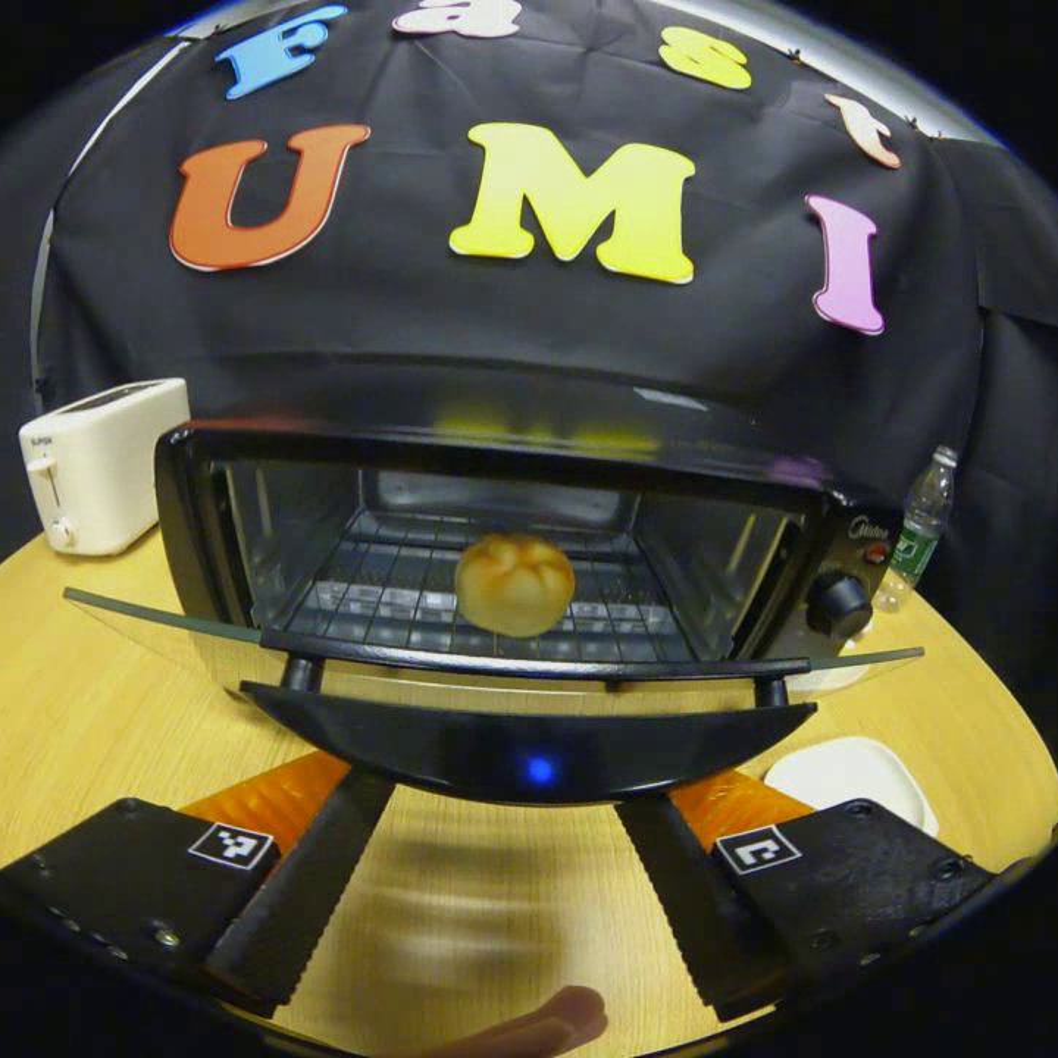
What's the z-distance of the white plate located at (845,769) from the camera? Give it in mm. 206
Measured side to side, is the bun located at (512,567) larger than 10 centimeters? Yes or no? no
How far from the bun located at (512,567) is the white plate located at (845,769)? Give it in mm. 261
